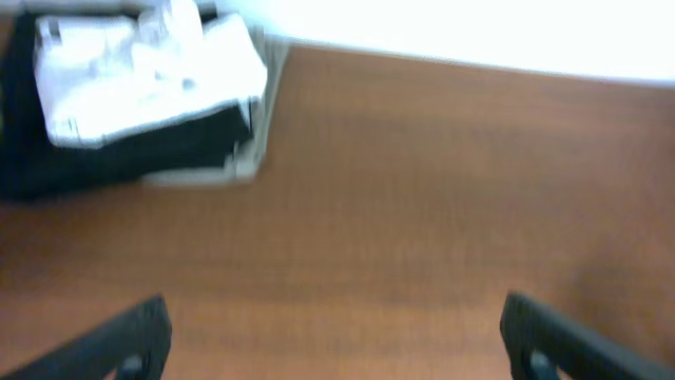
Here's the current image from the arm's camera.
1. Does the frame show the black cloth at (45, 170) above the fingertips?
Yes.
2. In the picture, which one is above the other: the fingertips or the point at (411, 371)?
In the picture, the fingertips are above the point at (411, 371).
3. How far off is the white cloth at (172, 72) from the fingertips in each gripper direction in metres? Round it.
Getting the fingertips onto the white cloth at (172, 72) requires moving 0.17 m to the left, 0.03 m up and 0.29 m forward.
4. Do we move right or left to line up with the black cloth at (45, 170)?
The black cloth at (45, 170) lies to the gripper's left.
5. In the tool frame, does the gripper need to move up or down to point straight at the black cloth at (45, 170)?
For pointing at the black cloth at (45, 170), the required vertical shift in the gripper's own frame is down.
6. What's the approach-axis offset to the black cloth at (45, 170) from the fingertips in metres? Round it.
Along where the gripper points, the separation between its tips and the black cloth at (45, 170) is 0.25 m.
